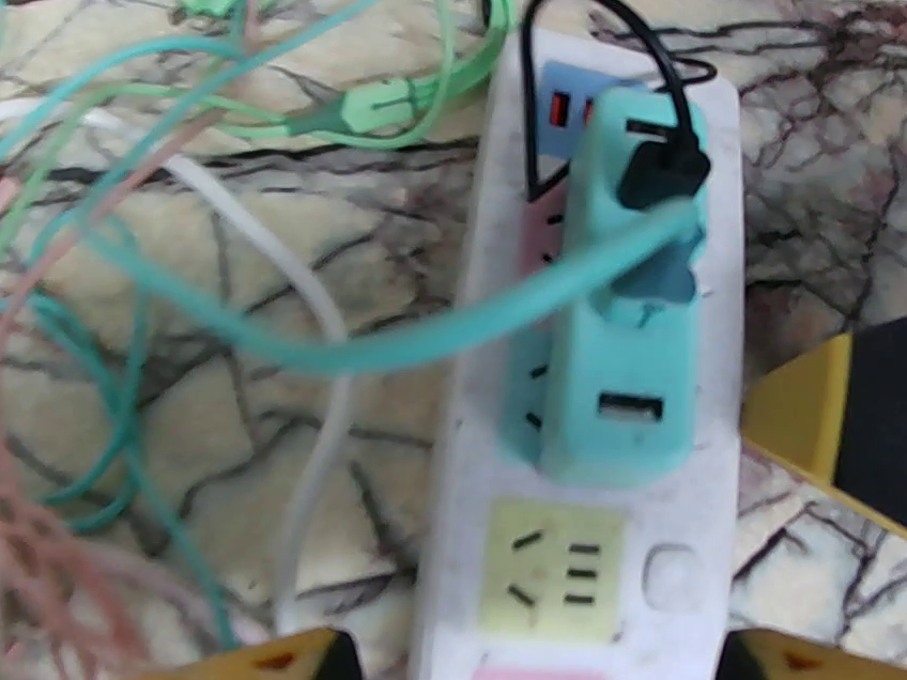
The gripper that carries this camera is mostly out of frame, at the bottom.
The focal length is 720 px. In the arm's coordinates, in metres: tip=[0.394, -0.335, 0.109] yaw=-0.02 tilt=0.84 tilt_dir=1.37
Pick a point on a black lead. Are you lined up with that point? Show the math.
Black lead: pixel (656, 170)
Where the gripper would land if lowered vertically: (450, 610)
Error right in the picture: about 0.028 m
Error up in the picture: about 0.080 m
Picture right, in the arm's axes = (cos(yaw), sin(yaw)) = (cos(-0.02), sin(-0.02)) = (1.000, -0.020)
Picture up, in the arm's axes = (-sin(yaw), cos(yaw)) = (0.020, 1.000)
Move = error right * picture right + error up * picture up = 0.028 * (1.000, -0.020) + 0.080 * (0.020, 1.000) = (0.030, 0.079) m
New position = tip + move = (0.394, -0.335) + (0.030, 0.079) = (0.424, -0.256) m
Distance to move = sqrt(0.030^2 + 0.079^2) = 0.085 m
Lined up (within 0.02 m)? 0.085 >= 0.02, so no
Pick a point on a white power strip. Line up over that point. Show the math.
White power strip: pixel (682, 572)
Where the gripper would land if lowered vertically: (450, 610)
Error right in the picture: about 0.057 m
Error up in the picture: about 0.007 m
Picture right, in the arm's axes = (cos(yaw), sin(yaw)) = (cos(-0.02), sin(-0.02)) = (1.000, -0.020)
Picture up, in the arm's axes = (-sin(yaw), cos(yaw)) = (0.020, 1.000)
Move = error right * picture right + error up * picture up = 0.057 * (1.000, -0.020) + 0.007 * (0.020, 1.000) = (0.057, 0.006) m
New position = tip + move = (0.394, -0.335) + (0.057, 0.006) = (0.451, -0.329) m
Distance to move = sqrt(0.057^2 + 0.006^2) = 0.057 m
Lined up before the move (within 0.02 m)? 0.057 >= 0.02, so no
